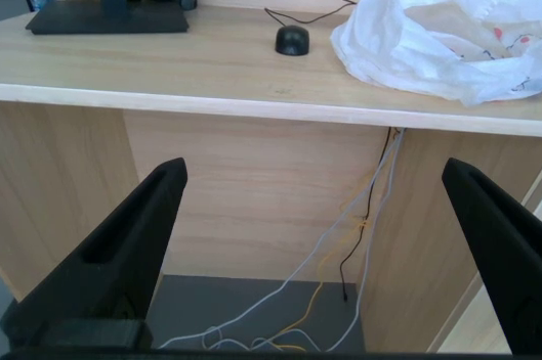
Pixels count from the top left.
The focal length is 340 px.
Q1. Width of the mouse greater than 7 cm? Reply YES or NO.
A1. NO

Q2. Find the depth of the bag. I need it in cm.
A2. 50.9 cm from the camera.

